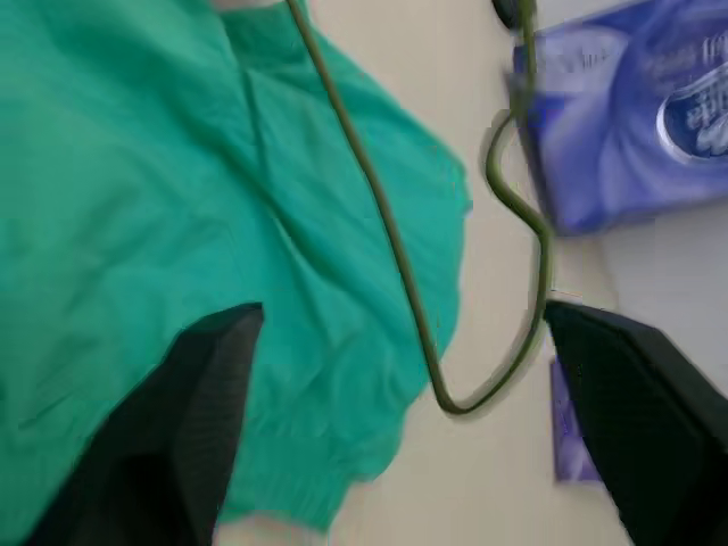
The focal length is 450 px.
Prompt: The spot at pixel (577,150) or the spot at pixel (572,357): which one is farther away from the camera?
Response: spot at pixel (577,150)

Prompt: Find the distance between the spot at pixel (572,357) and the spot at pixel (323,420). (Unit: meters)
Response: 0.147

Prompt: Could you tell me how far apart the spot at pixel (80,321) and the spot at pixel (577,150) really are, in meters?
Response: 0.511

Prompt: Figure out the depth difference between the spot at pixel (675,190) and the closer spot at pixel (309,279)
(Unit: meters)
Response: 0.244

Prompt: Depth to the spot at pixel (323,420), please. (Unit: meters)
Response: 0.214

Prompt: Is the camera closer to the spot at pixel (428,279) than to the spot at pixel (80,321)? Answer yes or no.
Response: No

